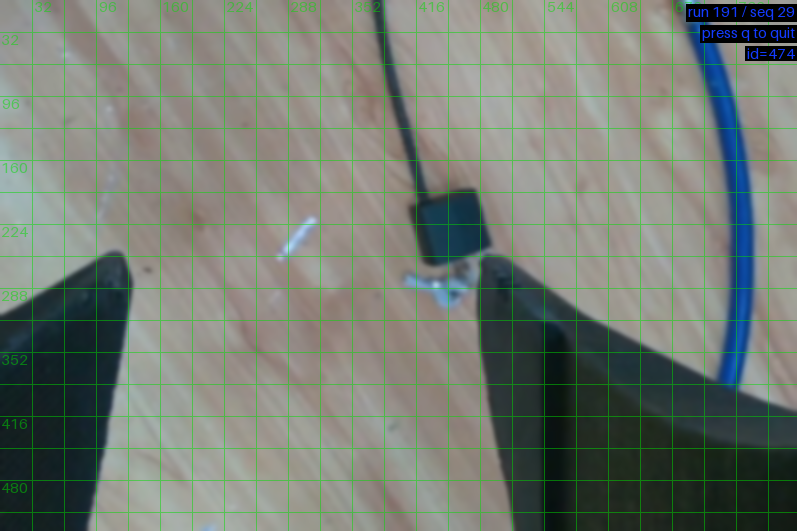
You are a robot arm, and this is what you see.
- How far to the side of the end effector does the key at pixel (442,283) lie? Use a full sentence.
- The off-center distance of the key at pixel (442,283) from the gripper centerline is 2.3 inches to the right.
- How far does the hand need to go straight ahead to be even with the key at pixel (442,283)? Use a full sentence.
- The forward offset of the key at pixel (442,283) from the gripper's fingertips along the tool axis is 4.9 inches.
